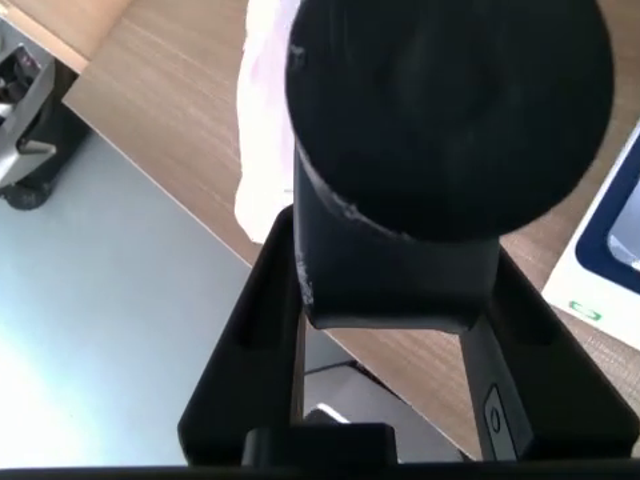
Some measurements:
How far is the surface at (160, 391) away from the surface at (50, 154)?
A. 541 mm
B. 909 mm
B. 909 mm
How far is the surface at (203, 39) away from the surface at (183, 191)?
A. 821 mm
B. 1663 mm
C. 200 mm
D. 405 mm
C. 200 mm
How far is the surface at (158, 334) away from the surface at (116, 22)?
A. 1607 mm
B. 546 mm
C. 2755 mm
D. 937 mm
D. 937 mm
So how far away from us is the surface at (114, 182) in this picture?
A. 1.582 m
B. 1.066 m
A. 1.582 m
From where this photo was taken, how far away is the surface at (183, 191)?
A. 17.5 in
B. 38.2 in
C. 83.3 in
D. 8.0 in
A. 17.5 in
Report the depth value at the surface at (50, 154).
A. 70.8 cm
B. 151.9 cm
B. 151.9 cm
